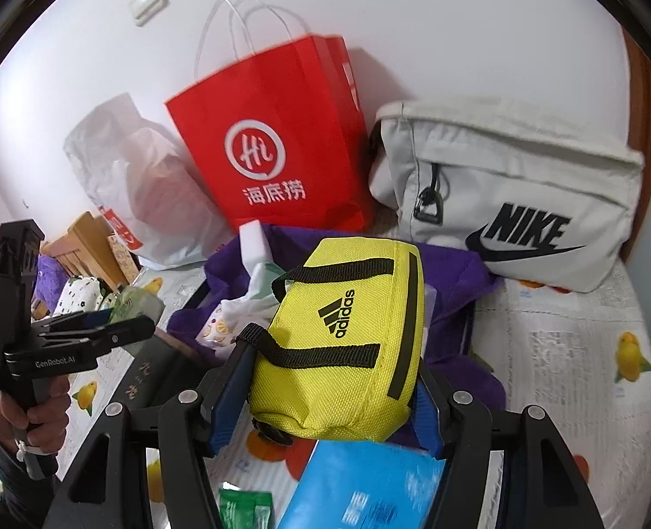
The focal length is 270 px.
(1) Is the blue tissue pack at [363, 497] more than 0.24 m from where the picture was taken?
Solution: Nope
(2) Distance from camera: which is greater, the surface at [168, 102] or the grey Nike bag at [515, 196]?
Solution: The surface at [168, 102]
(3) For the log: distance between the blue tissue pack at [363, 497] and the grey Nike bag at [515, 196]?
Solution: 0.272 m
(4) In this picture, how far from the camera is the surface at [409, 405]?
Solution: 0.084 m
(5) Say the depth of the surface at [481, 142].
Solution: 0.203 m
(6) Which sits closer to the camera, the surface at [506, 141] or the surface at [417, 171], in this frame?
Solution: The surface at [506, 141]
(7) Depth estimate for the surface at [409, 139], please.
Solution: 0.243 m
